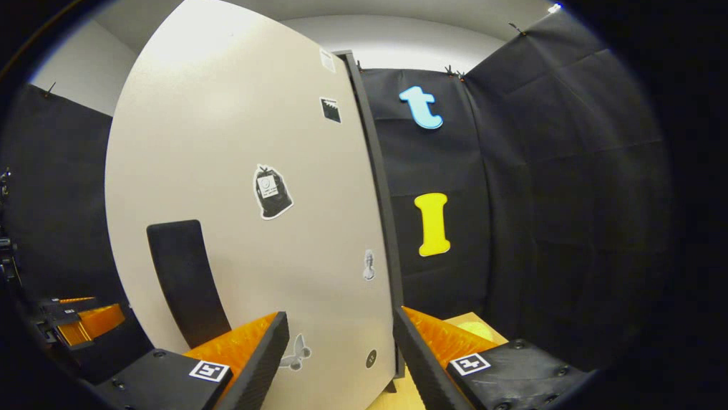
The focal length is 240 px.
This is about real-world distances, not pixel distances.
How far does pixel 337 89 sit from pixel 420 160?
0.66 metres

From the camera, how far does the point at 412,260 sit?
94.9 centimetres

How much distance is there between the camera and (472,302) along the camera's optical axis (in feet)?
3.21

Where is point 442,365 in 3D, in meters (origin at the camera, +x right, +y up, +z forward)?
(0.036, -0.074, 0.069)

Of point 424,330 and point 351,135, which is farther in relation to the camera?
point 351,135

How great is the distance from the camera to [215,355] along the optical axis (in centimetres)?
6.7

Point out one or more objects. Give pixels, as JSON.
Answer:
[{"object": "dark handle", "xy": [187, 282]}]

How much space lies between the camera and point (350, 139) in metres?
0.34

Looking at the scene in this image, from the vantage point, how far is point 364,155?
14.45 inches

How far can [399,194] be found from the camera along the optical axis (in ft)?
3.07

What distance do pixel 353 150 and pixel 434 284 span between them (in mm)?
867

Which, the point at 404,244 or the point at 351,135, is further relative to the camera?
the point at 404,244

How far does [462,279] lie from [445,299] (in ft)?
0.43

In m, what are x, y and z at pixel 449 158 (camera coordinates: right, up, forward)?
(0.383, 0.228, 0.948)

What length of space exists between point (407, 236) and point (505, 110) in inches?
29.45

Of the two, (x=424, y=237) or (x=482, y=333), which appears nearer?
(x=482, y=333)

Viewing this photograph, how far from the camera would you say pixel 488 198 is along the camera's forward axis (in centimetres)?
96.8

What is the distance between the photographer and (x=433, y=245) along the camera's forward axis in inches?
37.61
